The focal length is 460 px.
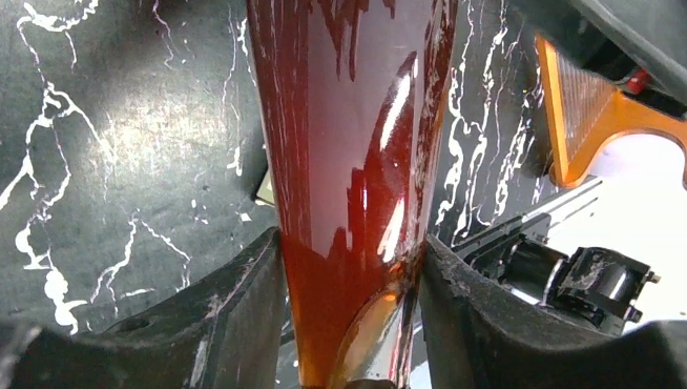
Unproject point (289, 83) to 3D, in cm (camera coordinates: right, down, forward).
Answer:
(-1.2, -2.4, 10.0)

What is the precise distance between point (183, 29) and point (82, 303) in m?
0.14

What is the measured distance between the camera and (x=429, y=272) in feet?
0.39

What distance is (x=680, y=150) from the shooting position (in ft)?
2.05

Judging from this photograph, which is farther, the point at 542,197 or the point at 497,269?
the point at 542,197

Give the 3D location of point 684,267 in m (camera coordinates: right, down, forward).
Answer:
(0.510, 0.109, 0.657)

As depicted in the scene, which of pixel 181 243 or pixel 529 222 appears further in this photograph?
pixel 529 222

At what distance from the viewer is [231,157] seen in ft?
0.81

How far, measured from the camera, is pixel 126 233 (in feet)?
0.73

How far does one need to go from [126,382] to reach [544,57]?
0.45 m

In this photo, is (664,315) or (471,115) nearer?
(471,115)

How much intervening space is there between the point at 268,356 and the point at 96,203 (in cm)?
13.4

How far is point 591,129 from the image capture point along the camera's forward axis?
1.873 feet

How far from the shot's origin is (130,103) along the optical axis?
0.20 m

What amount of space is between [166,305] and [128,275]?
16.1 cm

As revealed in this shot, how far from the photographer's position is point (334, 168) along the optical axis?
0.10 meters

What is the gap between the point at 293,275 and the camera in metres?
0.12

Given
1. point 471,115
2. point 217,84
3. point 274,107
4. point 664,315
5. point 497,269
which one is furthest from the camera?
point 664,315

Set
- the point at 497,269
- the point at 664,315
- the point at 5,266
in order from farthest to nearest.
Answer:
the point at 664,315 > the point at 497,269 > the point at 5,266

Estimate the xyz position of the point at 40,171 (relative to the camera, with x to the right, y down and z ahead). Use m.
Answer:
(-0.124, -0.009, 0.189)

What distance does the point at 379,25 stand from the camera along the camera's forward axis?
0.09m

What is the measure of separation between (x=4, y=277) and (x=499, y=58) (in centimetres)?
38.7

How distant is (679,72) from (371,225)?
117mm
